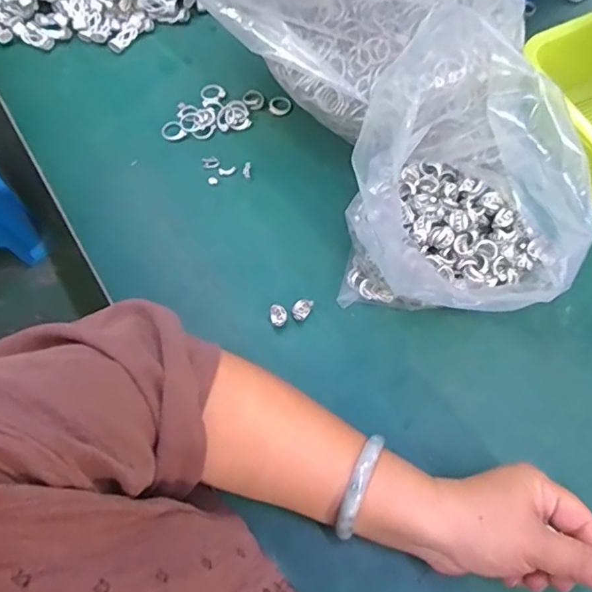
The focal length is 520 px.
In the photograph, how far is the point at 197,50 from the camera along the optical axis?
0.565 m

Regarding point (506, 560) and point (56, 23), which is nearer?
point (506, 560)

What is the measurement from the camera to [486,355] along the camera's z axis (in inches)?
16.75

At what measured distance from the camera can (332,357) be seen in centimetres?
42.1

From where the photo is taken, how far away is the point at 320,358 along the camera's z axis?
42.2 centimetres

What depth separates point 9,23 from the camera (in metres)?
0.564

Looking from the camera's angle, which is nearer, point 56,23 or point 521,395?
point 521,395

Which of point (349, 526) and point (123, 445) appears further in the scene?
point (349, 526)

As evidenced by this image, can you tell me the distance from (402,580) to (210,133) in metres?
0.417

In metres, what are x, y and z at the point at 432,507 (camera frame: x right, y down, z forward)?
(0.081, 0.126, 0.311)

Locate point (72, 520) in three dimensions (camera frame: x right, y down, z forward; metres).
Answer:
(-0.088, 0.089, 0.206)

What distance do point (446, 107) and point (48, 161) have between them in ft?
1.161

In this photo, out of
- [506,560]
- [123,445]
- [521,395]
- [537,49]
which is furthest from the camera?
[537,49]

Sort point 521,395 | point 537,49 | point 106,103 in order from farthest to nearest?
point 106,103
point 537,49
point 521,395

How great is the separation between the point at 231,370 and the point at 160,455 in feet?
0.229

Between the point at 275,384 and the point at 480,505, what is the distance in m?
0.143

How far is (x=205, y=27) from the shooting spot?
58.0cm

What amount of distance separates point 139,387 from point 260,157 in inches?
11.11

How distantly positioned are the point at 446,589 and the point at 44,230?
3.964 ft

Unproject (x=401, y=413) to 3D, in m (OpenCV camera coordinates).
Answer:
(0.081, 0.090, 0.401)

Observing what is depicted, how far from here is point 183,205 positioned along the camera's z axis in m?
0.481

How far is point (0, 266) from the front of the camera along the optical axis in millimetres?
1225

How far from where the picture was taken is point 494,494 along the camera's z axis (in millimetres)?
311
